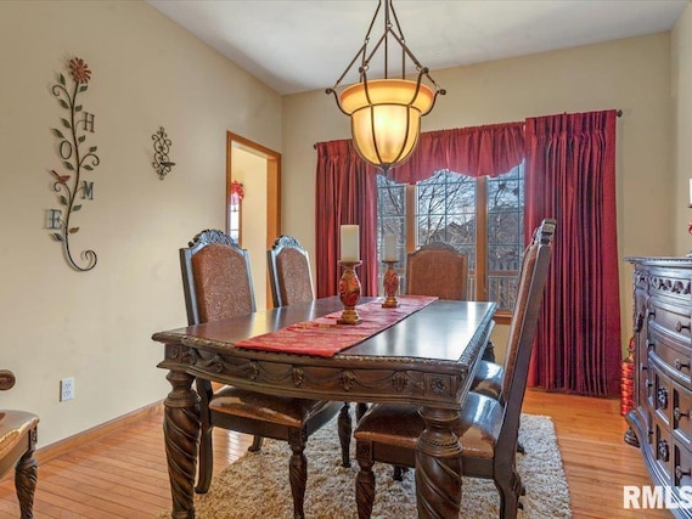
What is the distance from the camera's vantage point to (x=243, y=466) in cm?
220

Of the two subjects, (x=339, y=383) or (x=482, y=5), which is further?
(x=482, y=5)

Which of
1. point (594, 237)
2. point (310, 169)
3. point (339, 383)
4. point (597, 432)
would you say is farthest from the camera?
point (310, 169)

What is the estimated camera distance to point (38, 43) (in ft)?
7.36

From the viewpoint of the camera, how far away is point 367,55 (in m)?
3.67

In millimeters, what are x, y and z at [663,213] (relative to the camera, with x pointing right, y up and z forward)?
(2378, 347, 3367)

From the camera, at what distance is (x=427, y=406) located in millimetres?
1214

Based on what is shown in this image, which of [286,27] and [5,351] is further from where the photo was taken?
[286,27]

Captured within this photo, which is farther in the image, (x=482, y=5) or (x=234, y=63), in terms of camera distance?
(x=234, y=63)

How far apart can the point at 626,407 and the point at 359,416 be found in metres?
1.83

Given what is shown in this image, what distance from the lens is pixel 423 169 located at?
396 cm

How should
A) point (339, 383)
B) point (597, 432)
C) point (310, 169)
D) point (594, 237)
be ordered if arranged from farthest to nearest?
1. point (310, 169)
2. point (594, 237)
3. point (597, 432)
4. point (339, 383)

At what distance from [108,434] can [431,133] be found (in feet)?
11.0

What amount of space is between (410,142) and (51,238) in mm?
1953

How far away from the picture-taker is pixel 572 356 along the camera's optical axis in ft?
11.5

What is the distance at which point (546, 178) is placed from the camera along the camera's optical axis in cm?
356

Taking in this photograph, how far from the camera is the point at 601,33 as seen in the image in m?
3.35

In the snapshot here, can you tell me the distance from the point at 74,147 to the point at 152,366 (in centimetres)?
148

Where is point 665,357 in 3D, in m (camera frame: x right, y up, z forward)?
(1.38, -0.43, 1.94)

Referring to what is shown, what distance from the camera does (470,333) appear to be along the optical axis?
163cm

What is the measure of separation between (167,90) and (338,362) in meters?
2.64

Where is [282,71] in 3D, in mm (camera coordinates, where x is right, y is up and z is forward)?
(-579, 1718, 3984)

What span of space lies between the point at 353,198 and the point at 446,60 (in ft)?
4.73
